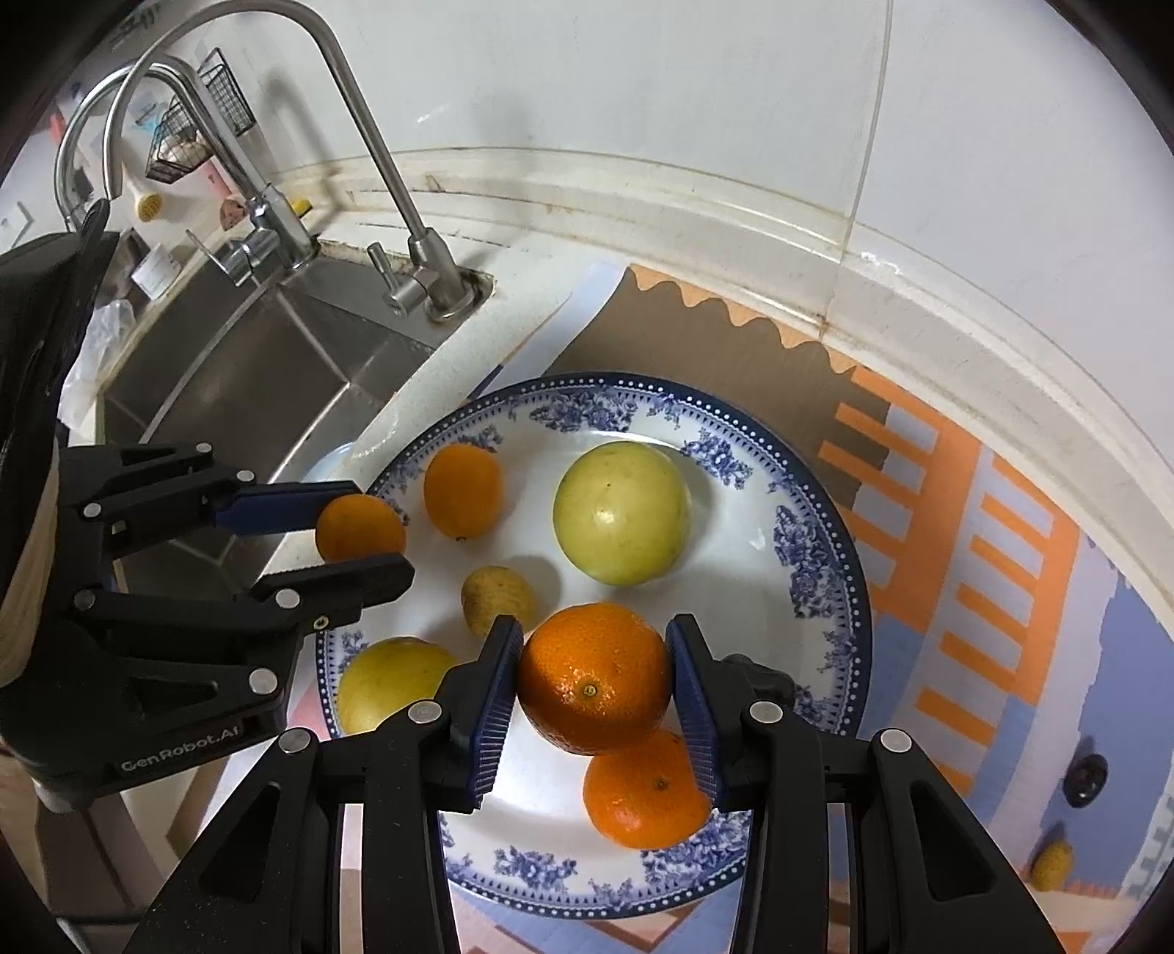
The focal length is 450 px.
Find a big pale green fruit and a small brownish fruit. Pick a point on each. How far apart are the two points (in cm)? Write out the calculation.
Big pale green fruit: at (622, 512), depth ~ 13.7 cm
Small brownish fruit: at (500, 599), depth ~ 15.1 cm
Difference across the image ~ 5.1 cm
Depth difference = 15.1 - 13.7 = 1.4 cm
Straight-line distance = sqrt(difference across the image**2 + depth difference**2) = sqrt(5.1**2 + 1.4**2) = 5.3 cm
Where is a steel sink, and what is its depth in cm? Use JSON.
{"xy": [257, 382], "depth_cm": 38.5}
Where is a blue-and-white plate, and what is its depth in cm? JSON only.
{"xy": [822, 529], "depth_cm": 15.3}
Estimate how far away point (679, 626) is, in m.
0.103
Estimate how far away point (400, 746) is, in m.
0.063
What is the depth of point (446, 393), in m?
0.221
